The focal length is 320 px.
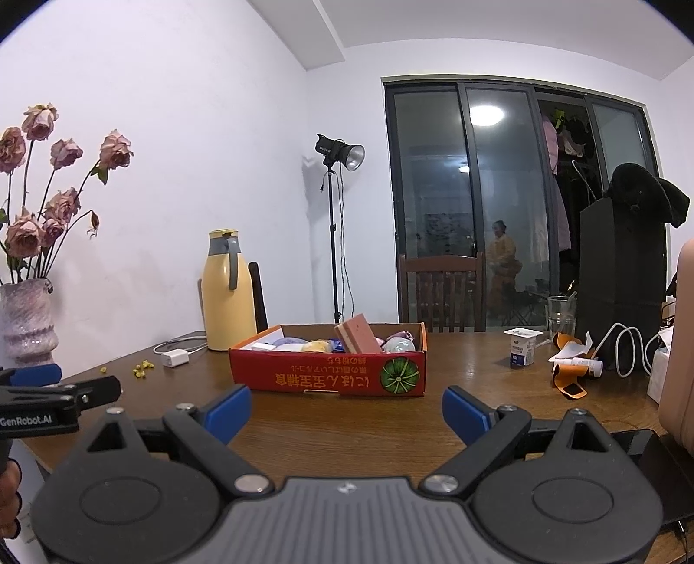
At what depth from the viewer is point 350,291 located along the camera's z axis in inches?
86.23

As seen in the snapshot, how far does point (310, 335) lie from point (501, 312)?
1.859m

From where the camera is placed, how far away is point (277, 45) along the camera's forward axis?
149.9 centimetres

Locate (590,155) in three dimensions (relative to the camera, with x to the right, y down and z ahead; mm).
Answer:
(2333, -1517, 2154)

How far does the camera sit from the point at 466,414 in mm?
102

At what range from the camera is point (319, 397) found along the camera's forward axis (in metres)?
0.481

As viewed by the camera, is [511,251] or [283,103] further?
[511,251]

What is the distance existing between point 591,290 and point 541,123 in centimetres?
201.2

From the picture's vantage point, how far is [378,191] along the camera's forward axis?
80.83 inches

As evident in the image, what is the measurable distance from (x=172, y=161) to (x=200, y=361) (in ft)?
2.304

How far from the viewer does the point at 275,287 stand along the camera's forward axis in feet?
5.602

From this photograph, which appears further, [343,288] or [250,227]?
[343,288]

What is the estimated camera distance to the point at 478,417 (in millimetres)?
94

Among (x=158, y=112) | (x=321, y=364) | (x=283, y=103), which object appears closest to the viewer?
(x=321, y=364)

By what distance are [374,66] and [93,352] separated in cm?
245.7

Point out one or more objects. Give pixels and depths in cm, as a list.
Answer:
- pink-and-tan sponge block (355,338): 55.6 cm
- small white carton (522,347): 53.6 cm
- shallow red cardboard box (329,373): 47.7 cm
- black box (620,277): 41.2 cm

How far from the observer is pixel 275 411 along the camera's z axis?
434mm

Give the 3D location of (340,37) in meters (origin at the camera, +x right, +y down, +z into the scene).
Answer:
(-0.055, -2.049, 1.739)
